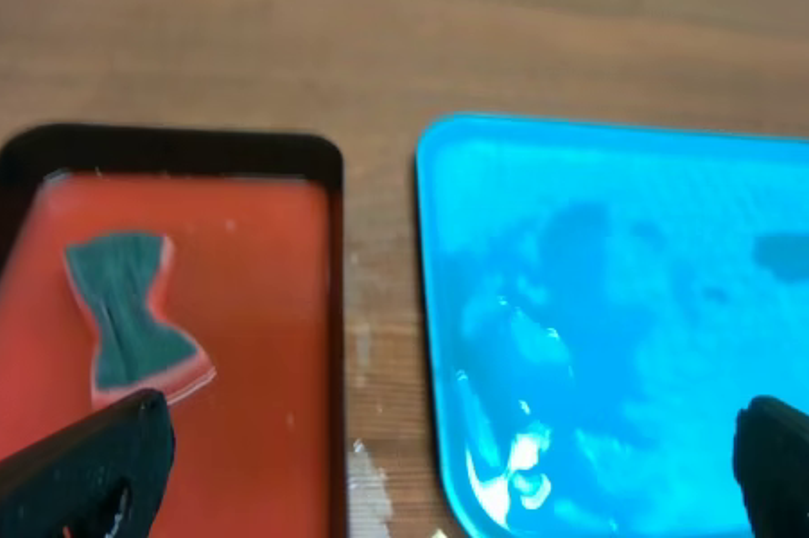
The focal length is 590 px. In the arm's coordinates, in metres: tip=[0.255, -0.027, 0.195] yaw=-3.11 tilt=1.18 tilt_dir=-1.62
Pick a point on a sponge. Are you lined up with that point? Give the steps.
Sponge: pixel (149, 355)
Where the gripper would land if it went straight down: below the image
Offset right in the image ≈ -0.109 m
Offset up in the image ≈ 0.089 m
Image right, in the arm's axes = (cos(yaw), sin(yaw)) = (cos(-3.11), sin(-3.11)) = (-1.000, -0.032)
Image up, in the arm's axes = (-sin(yaw), cos(yaw)) = (0.032, -1.000)
Move = offset right · image right + offset up · image up = -0.109 · (-1.000, -0.032) + 0.089 · (0.032, -1.000) = (0.112, -0.086) m
Target = tip + move = (0.255, -0.027) + (0.112, -0.086) = (0.367, -0.113) m
Distance to move = √(0.112² + (-0.086)²) = 0.141 m
Lined up (within 0.02 m)? 0.141 ≥ 0.02, so no
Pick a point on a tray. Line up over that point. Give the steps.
Tray: pixel (675, 275)
Where the gripper would land if it went straight down: below the image
Offset right in the image ≈ 0.189 m
Offset up in the image ≈ 0.192 m
Image right, in the arm's axes = (cos(yaw), sin(yaw)) = (cos(-3.11), sin(-3.11)) = (-1.000, -0.032)
Image up, in the arm's axes = (-sin(yaw), cos(yaw)) = (0.032, -1.000)
Move = offset right · image right + offset up · image up = 0.189 · (-1.000, -0.032) + 0.192 · (0.032, -1.000) = (-0.183, -0.198) m
Target = tip + move = (0.255, -0.027) + (-0.183, -0.198) = (0.072, -0.225) m
Distance to move = √((-0.183)² + (-0.198)²) = 0.270 m
Lined up already (within 0.02 m)? 0.270 ≥ 0.02, so no
